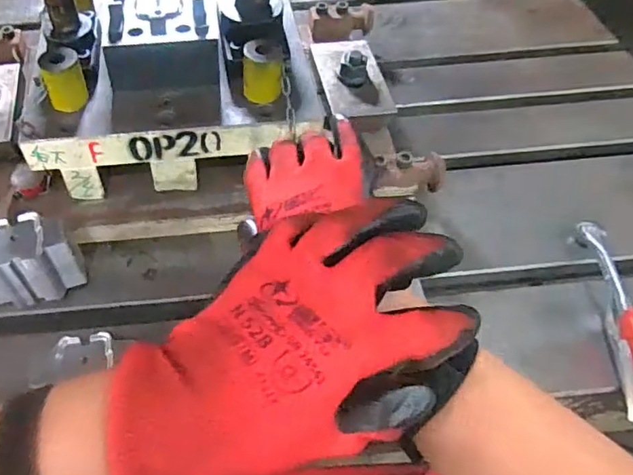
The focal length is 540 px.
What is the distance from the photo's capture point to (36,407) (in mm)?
212

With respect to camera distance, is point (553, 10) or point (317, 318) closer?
point (317, 318)

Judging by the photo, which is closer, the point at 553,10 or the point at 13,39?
the point at 13,39

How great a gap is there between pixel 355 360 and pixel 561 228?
56.2 centimetres

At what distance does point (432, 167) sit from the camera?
64.1cm

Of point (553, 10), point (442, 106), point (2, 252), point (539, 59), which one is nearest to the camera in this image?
point (2, 252)

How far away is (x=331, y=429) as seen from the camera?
0.752 feet

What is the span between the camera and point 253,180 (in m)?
0.377

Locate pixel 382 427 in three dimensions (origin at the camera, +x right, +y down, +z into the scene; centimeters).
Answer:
(2.8, 8.8, 26.0)

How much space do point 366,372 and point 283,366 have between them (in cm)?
3.6

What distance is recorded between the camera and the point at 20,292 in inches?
20.21

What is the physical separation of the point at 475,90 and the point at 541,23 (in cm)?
23.5

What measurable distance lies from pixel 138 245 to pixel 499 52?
700 mm

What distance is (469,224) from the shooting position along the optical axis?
0.678 m

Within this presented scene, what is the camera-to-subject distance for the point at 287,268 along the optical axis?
24.5cm

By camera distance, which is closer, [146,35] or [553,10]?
[146,35]

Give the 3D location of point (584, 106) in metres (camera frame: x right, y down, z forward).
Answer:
(0.388, -0.195, 0.869)

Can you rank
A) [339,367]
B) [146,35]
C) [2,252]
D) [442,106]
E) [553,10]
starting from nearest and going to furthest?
1. [339,367]
2. [2,252]
3. [146,35]
4. [442,106]
5. [553,10]

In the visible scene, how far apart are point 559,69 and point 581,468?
31.07 inches

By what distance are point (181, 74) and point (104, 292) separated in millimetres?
320

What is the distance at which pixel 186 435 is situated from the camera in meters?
0.209

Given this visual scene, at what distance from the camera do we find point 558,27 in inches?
39.03

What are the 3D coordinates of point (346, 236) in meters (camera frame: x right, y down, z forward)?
(0.012, -0.001, 0.254)
